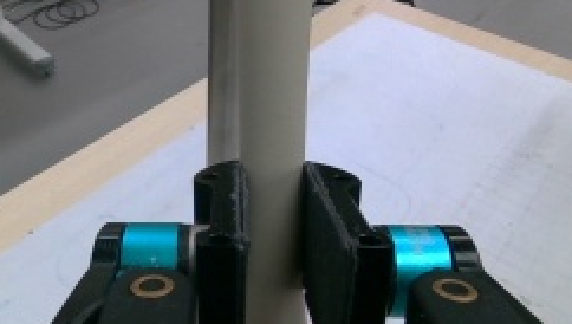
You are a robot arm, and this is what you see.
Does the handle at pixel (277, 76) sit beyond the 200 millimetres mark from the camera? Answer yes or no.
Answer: No.
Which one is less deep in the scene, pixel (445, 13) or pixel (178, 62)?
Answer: Pixel (178, 62) is closest.
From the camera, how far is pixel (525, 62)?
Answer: About 744 millimetres.
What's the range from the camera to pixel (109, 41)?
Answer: That's 1907 millimetres.
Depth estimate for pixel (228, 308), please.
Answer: About 77 millimetres.
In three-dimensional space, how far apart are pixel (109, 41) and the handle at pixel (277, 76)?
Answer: Roughly 1980 millimetres in a straight line.
